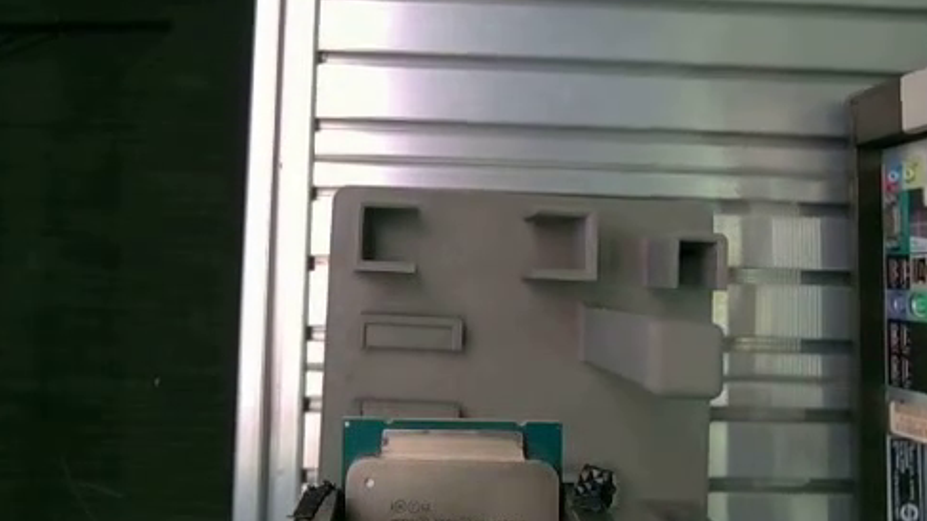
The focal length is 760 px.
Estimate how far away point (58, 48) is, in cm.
127.4
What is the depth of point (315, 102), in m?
0.439
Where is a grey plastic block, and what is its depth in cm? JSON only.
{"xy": [670, 359], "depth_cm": 28.7}
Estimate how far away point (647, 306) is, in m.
0.428
